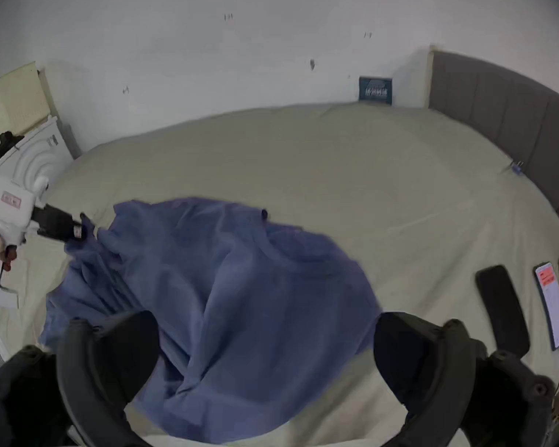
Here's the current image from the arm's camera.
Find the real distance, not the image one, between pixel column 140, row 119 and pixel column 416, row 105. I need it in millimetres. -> 1472mm.
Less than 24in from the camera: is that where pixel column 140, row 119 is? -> Nope.
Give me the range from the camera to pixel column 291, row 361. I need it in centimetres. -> 16.3cm.
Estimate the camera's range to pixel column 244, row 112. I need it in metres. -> 0.802m.
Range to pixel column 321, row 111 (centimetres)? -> 68.7cm.
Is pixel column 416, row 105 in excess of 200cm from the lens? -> Nope.
